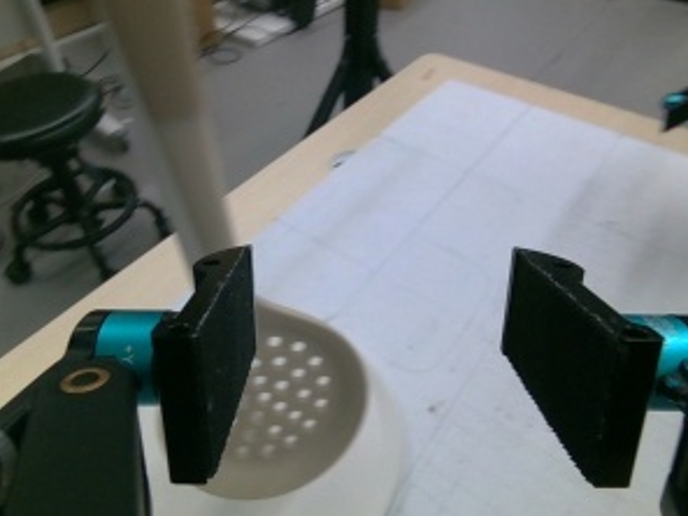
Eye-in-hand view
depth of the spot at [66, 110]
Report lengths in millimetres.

1071 mm.

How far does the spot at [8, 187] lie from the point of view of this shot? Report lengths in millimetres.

1577 mm.

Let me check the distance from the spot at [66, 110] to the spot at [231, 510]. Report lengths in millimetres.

1031 mm.

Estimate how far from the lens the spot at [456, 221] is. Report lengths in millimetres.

546 mm.

